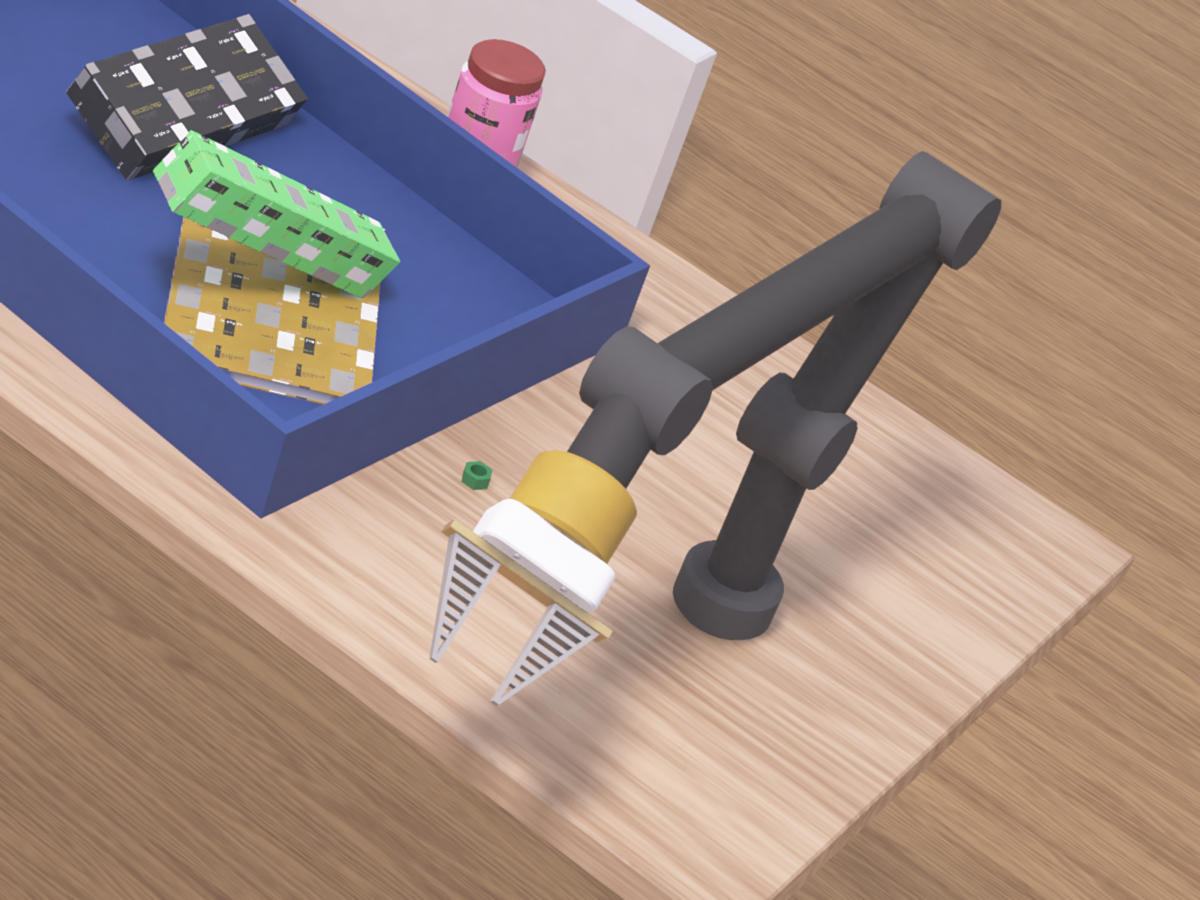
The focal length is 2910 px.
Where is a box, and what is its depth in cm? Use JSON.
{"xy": [275, 215], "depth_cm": 206.6}
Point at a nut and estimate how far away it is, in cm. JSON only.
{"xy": [476, 475], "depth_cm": 205.2}
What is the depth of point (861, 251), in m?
1.848
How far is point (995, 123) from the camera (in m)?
4.472
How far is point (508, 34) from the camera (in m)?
3.857
